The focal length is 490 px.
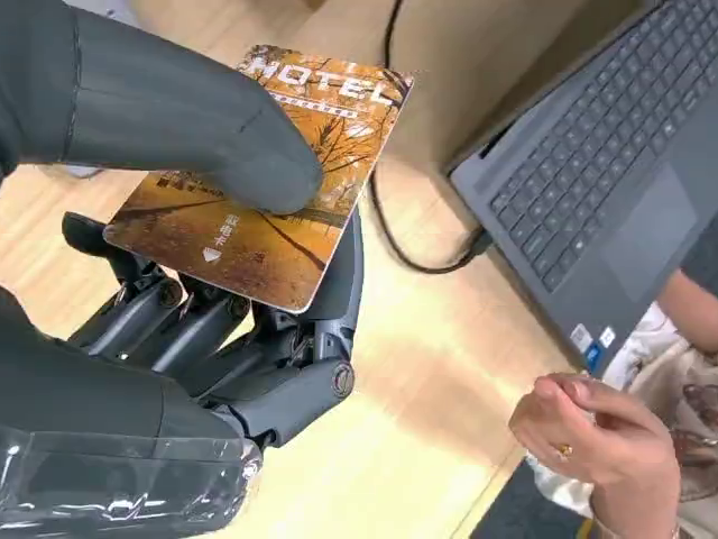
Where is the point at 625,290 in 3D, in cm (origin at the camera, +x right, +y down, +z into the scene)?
(24.7, 2.0, 47.6)

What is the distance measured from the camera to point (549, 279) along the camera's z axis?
0.425 meters

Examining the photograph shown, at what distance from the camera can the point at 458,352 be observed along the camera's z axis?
410 millimetres

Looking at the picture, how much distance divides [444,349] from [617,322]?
0.611 feet

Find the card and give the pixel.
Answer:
(287, 225)

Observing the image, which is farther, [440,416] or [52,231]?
[440,416]

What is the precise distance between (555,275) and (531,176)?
8.9cm

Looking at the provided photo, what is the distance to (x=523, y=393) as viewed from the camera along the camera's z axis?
0.449m

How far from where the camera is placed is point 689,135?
49.5 cm

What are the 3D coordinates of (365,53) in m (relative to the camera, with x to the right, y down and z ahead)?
(0.004, -0.152, 0.343)

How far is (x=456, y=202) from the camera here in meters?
0.393

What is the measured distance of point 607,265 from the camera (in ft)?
1.508

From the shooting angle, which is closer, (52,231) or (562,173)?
(52,231)

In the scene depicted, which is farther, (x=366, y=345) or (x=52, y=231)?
(x=366, y=345)

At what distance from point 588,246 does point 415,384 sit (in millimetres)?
199

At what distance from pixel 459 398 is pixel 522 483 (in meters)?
1.358

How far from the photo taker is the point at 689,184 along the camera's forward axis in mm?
504

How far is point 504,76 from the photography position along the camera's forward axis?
15.83 inches
